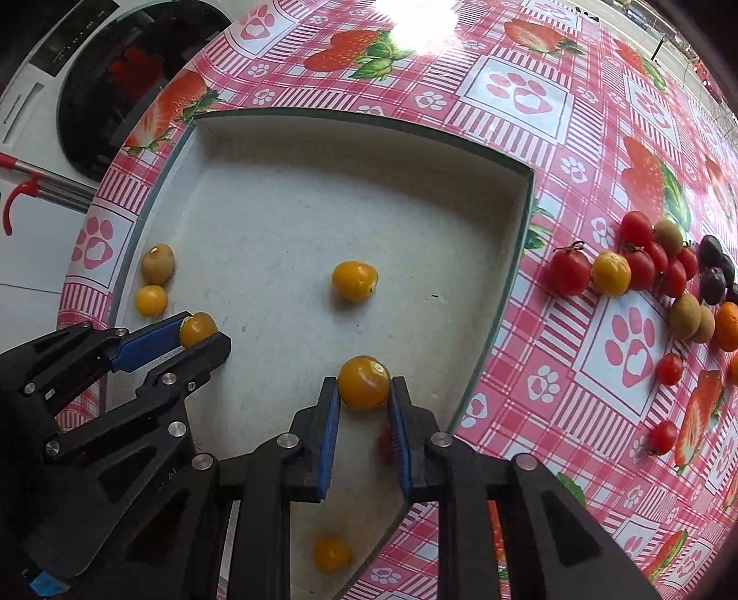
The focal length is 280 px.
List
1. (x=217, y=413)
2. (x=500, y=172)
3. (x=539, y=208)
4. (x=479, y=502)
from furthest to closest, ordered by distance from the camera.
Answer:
(x=217, y=413) → (x=539, y=208) → (x=500, y=172) → (x=479, y=502)

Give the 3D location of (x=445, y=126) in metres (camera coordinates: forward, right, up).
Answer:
(0.137, 0.050, 0.113)

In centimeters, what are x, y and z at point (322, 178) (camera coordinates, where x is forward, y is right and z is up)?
(14.6, -2.2, 7.7)

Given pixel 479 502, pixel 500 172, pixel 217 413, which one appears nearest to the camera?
pixel 479 502

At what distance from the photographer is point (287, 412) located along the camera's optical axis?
0.14m

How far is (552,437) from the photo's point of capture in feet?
0.37

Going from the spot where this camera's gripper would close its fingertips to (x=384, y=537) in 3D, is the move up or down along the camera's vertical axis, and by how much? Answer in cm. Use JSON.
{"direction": "down", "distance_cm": 6.0}

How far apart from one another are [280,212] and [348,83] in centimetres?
11.4

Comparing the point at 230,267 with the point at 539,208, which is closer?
the point at 539,208

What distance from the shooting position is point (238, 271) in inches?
5.98

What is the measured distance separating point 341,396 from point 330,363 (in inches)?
1.01

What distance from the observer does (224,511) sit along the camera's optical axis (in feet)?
0.19

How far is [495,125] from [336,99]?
107mm

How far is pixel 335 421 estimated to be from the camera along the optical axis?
9.5 cm

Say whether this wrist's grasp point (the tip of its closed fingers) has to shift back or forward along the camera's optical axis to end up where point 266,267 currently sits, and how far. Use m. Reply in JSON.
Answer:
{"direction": "forward", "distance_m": 0.019}

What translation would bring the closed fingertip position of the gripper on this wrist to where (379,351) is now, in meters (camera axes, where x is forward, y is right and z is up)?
(0.004, 0.007, 0.019)

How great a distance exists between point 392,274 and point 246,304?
8.1 cm

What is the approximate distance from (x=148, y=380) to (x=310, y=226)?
111 millimetres

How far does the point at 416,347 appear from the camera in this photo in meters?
0.13

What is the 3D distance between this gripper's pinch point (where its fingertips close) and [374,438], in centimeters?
2.5

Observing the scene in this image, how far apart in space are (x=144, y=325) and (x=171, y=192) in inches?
3.86

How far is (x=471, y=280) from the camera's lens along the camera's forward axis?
127mm

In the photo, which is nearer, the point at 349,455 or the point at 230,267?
the point at 349,455

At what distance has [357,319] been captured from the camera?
0.446ft

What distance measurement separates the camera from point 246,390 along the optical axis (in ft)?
0.48

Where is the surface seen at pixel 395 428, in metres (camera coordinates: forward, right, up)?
(0.088, 0.011, -0.037)

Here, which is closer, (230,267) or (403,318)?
(403,318)
